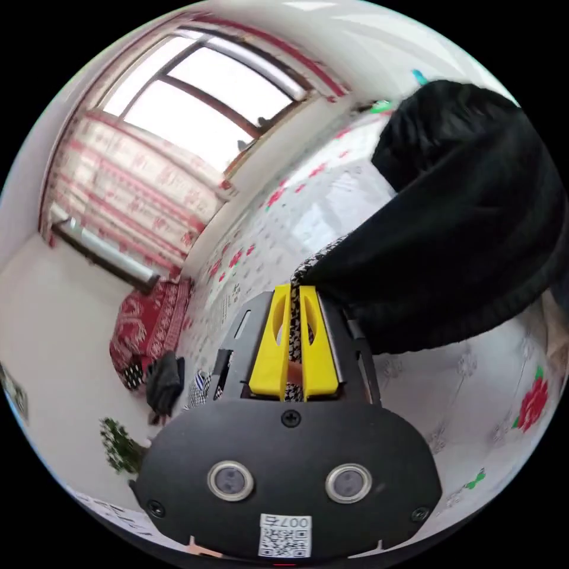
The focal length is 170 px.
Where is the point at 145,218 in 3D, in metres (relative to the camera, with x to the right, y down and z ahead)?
(-1.432, -0.742, 1.231)

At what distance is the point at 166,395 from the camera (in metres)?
0.730

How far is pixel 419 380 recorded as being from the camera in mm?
191

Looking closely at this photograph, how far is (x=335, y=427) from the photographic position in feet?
0.137

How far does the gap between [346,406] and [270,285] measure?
58.0cm

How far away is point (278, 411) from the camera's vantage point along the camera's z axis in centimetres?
4.7

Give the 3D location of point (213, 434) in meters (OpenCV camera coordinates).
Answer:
(-0.024, 0.046, 0.039)

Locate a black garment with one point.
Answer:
(463, 225)

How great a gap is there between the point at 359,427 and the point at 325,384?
0.075 ft

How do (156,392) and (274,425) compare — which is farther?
(156,392)

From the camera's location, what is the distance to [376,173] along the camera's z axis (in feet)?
1.612

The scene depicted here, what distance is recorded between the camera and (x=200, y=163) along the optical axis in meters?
1.149

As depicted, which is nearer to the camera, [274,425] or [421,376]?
[274,425]

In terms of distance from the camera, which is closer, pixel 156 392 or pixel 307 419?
pixel 307 419

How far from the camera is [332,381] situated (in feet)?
0.203

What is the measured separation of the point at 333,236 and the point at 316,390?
507 mm

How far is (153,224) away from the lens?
1305 millimetres

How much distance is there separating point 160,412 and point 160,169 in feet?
6.438
